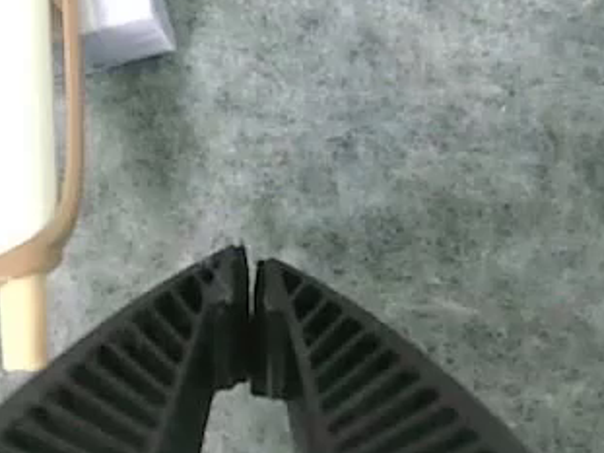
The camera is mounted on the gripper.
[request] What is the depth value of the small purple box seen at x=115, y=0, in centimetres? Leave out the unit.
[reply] 13.0
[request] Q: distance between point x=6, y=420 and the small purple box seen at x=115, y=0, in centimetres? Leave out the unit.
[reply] 6.5
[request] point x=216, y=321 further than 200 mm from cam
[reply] no
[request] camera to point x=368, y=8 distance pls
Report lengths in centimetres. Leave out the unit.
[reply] 14.4
